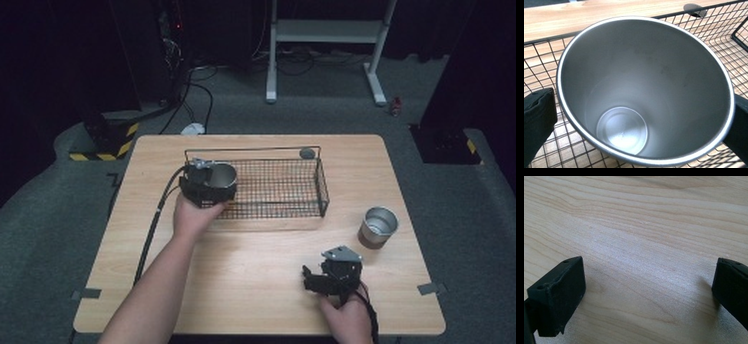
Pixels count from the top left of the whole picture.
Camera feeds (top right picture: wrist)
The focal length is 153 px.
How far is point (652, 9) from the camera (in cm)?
30.4
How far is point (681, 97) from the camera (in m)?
0.11
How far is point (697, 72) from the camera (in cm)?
9.4
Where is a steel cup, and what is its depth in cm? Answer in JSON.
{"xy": [645, 87], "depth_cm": 13.6}
